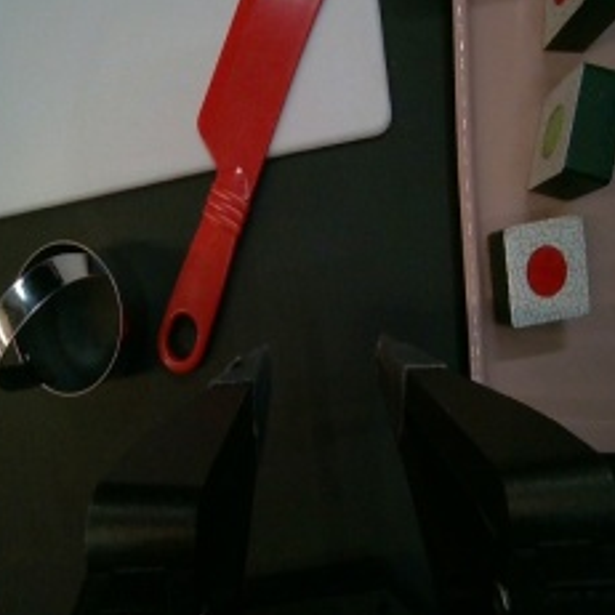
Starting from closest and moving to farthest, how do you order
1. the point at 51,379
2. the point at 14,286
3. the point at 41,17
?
1. the point at 14,286
2. the point at 51,379
3. the point at 41,17

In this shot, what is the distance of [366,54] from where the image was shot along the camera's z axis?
0.217 m

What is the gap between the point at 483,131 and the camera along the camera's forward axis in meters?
0.216

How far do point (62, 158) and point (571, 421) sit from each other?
0.951 feet

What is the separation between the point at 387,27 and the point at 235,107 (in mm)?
86

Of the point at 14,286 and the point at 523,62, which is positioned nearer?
the point at 14,286

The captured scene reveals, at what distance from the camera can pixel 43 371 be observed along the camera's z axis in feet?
0.657

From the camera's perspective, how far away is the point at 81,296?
0.225 meters

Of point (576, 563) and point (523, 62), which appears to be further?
point (523, 62)

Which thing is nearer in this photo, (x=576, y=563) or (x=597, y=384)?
(x=576, y=563)

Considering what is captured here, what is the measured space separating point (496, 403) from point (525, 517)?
26 millimetres

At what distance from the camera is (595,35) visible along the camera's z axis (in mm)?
199

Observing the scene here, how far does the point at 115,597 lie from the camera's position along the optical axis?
0.068 metres

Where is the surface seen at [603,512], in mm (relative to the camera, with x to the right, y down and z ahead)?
(51, 26, 71)

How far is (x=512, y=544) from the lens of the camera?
71 millimetres

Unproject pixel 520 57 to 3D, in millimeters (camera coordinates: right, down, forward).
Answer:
(110, -97, 215)

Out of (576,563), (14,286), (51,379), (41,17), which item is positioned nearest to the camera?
(576,563)

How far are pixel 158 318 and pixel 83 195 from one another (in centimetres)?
6.4

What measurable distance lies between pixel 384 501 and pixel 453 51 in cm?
17.7

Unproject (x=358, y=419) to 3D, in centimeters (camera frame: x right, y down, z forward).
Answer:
(2.7, 4.5, 22.1)

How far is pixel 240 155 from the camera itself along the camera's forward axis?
216mm

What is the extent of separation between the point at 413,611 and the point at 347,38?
22.9cm

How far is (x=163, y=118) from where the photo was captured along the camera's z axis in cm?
22.1
